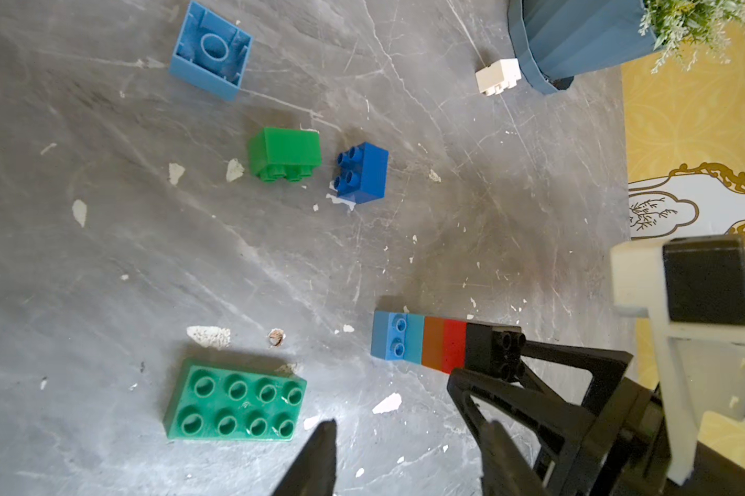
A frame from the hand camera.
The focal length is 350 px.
Q: In a mirrored, selfie-style preview of this shot, which way from the long green brick @ 235,399 is the white brick @ 497,76: left or right?
A: Left
Q: Drawing a vertical line through the long green brick @ 235,399, how many of the black brick @ 478,342 and the long green brick @ 235,399 lie strictly to its right in the picture: none or one?
A: One
Q: To help a person at the camera spot the upturned light blue brick @ 211,48, should I tell them it's right or left of the black brick @ 478,342?
A: Left
Q: If rows were numbered upward starting from the bottom edge, which of the white brick @ 497,76 or the long green brick @ 235,399 would be in a lower-numbered row?
A: The long green brick
Q: Suppose the white brick @ 497,76 gets bumped rightward in the photo. Does that move it toward the centre?
A: No
Q: In photo terms, if a rope tied to the upturned light blue brick @ 211,48 is pulled leftwards, does the upturned light blue brick @ 211,48 move away from the centre or toward the centre?
A: Away from the centre
